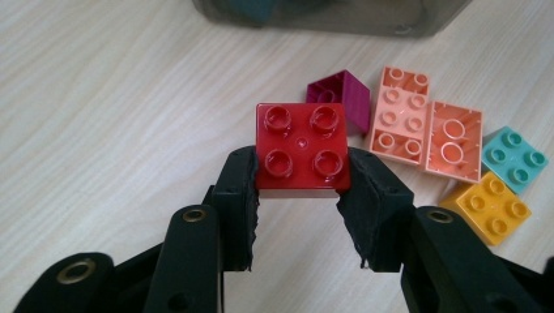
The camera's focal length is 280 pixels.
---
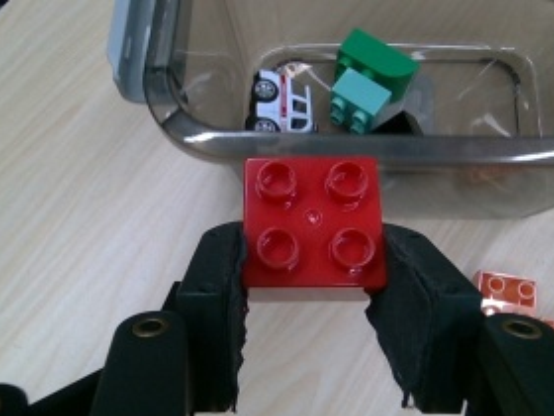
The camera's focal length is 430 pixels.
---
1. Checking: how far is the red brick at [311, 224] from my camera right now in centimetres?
Around 10.1 cm.
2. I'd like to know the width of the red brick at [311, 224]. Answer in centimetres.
Around 3.2 cm.
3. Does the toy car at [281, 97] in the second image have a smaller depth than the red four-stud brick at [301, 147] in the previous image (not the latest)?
No.
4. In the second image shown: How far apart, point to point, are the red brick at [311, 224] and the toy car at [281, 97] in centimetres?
Around 17.3 cm.
